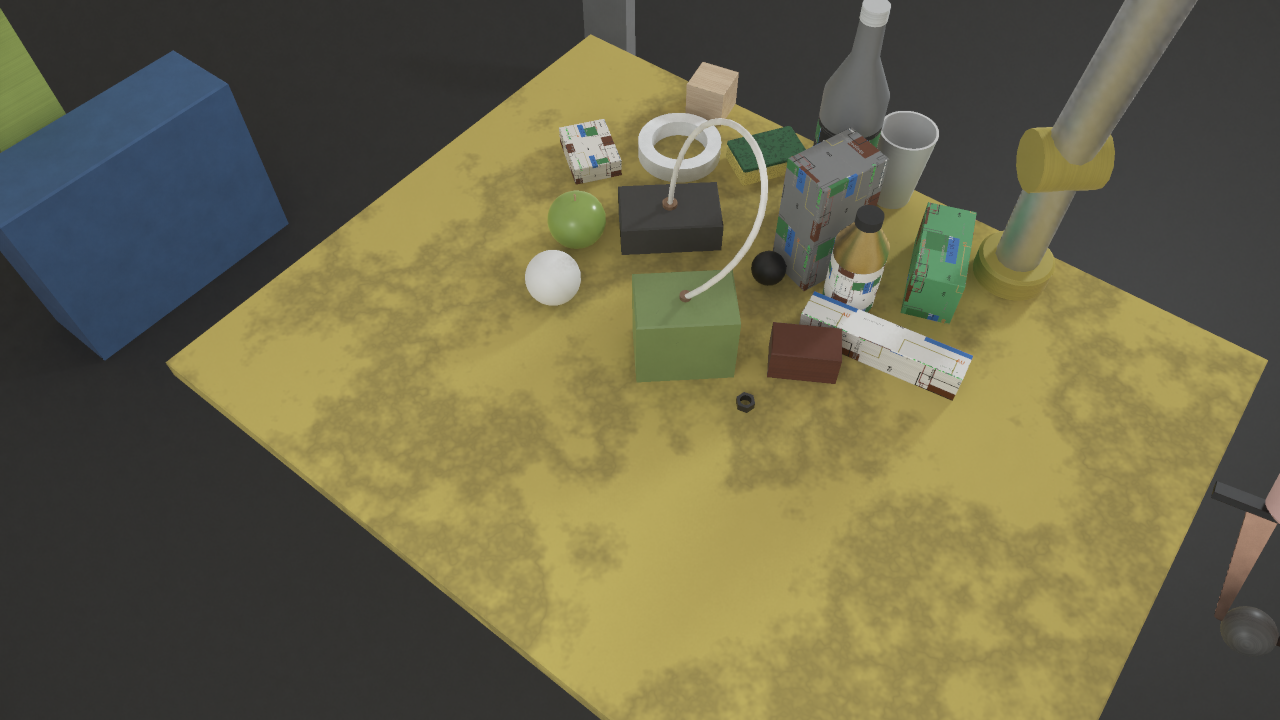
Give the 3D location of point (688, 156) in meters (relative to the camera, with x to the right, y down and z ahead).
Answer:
(0.067, -0.281, 1.313)

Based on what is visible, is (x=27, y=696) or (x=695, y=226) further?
(x=27, y=696)

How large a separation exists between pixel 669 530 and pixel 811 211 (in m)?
0.39

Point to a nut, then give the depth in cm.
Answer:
[743,406], 106.2 cm

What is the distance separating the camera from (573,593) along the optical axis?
94.7cm

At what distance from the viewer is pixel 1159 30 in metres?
0.84

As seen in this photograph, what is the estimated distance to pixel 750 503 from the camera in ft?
3.29

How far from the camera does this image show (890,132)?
1.22 metres

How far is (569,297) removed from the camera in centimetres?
113.2

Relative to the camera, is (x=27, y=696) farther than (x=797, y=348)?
Yes

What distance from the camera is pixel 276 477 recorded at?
6.288 ft

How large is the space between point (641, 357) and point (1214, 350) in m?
0.68

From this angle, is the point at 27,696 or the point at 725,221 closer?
the point at 725,221

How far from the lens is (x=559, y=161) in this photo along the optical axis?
4.290 feet

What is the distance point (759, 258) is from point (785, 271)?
0.04 m

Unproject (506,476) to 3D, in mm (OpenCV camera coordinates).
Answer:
(-143, 125, 1023)

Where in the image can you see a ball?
(552, 277)

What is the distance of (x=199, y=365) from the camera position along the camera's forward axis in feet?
3.64

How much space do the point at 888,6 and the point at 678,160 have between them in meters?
0.28
